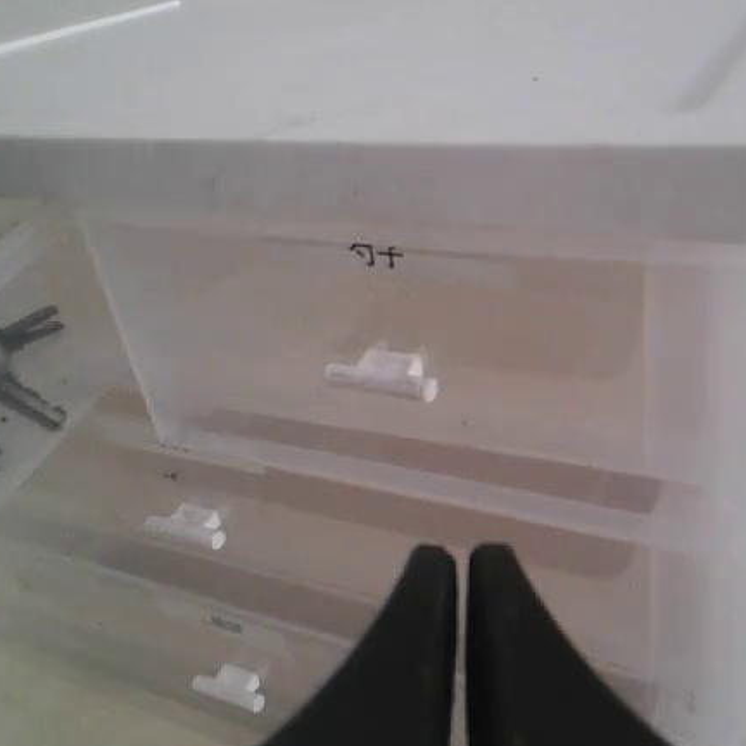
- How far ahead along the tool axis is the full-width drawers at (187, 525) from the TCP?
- 0.292 metres.
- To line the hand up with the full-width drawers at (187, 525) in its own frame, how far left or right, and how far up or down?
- Left by 0.145 metres, down by 0.156 metres.
